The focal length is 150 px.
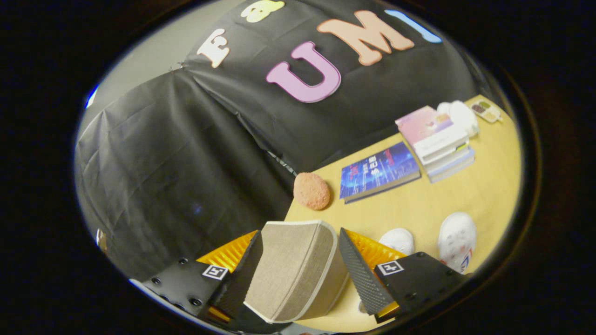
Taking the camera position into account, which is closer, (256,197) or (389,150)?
(389,150)

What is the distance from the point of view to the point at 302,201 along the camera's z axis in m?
0.53

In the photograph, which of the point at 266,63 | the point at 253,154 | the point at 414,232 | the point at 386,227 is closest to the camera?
the point at 414,232

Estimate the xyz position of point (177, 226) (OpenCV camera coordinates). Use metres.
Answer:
(-0.505, 0.248, 0.429)

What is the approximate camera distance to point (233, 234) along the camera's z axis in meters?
0.57

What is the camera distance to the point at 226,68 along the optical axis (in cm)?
59.9

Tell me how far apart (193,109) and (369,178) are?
96.5cm

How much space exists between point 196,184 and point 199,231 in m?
0.23

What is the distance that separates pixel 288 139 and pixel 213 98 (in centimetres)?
57.7

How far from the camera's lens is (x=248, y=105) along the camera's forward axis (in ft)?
2.48

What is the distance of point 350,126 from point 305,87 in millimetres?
306

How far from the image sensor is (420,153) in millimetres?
290

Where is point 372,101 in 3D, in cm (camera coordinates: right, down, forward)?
(31.0, -36.2, 54.8)

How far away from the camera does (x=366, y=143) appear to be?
712mm

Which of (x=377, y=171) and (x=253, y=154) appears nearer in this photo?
(x=377, y=171)

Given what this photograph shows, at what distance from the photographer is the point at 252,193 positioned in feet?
2.39

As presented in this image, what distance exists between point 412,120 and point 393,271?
1.823ft

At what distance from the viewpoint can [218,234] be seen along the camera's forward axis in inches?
20.95

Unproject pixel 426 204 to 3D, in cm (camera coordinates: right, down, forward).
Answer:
(30.6, 8.5, 27.4)

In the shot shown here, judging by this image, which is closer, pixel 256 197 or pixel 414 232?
pixel 414 232

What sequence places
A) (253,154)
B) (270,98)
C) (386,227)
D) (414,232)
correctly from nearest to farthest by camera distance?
(414,232)
(386,227)
(270,98)
(253,154)

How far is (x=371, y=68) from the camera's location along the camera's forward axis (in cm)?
43.0

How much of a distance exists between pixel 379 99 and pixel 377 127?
161 mm
